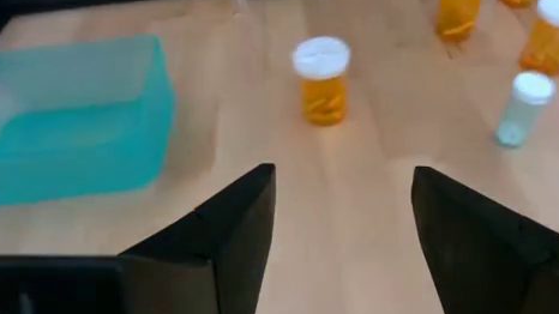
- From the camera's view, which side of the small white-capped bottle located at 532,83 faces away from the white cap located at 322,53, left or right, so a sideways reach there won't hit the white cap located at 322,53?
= right
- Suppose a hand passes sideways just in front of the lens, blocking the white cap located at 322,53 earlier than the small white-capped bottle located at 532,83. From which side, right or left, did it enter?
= left
